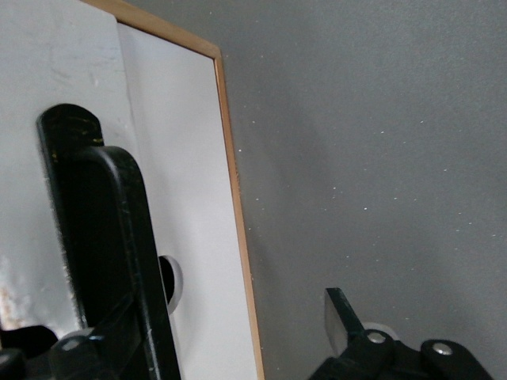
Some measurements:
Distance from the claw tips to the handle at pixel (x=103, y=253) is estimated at 7.3 centimeters.
